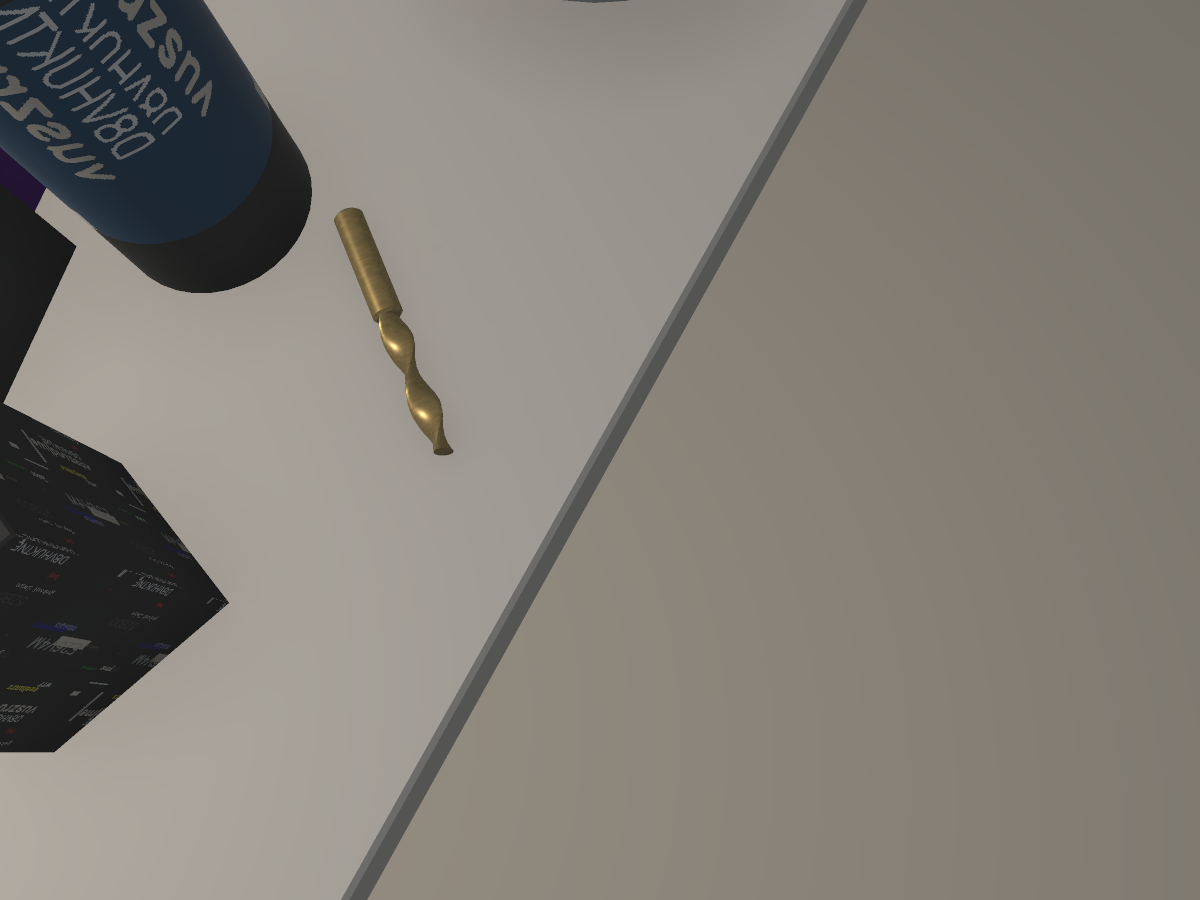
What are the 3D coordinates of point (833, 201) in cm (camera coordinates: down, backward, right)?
(-26.4, -111.3, 24.8)

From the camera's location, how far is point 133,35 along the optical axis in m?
0.279

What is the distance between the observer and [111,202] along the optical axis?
326 millimetres

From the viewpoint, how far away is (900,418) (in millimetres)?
1042

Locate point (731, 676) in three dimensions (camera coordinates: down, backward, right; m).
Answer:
(0.213, -0.987, 0.124)

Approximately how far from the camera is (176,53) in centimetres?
29.7

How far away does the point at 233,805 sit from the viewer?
1.113 feet

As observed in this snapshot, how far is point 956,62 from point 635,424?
540mm

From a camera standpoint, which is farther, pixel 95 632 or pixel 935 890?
pixel 935 890

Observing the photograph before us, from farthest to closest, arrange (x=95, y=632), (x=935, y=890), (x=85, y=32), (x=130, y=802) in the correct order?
(x=935, y=890), (x=130, y=802), (x=95, y=632), (x=85, y=32)

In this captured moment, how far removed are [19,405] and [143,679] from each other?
0.115 meters

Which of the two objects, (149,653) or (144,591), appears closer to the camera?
(144,591)

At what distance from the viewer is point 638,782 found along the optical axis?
0.967 m

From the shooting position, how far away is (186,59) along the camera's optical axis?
0.301 metres

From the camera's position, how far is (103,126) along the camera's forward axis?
0.293 metres

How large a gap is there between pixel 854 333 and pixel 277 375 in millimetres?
792

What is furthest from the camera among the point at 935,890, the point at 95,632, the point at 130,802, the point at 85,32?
the point at 935,890

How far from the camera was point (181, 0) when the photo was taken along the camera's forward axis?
0.296 metres

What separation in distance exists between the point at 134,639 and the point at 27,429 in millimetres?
72

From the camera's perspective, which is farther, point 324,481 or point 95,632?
point 324,481

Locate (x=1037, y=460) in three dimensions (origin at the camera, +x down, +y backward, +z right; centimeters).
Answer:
(1.0, -102.0, 42.6)

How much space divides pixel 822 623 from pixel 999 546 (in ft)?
0.608

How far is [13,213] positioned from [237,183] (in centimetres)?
8.7
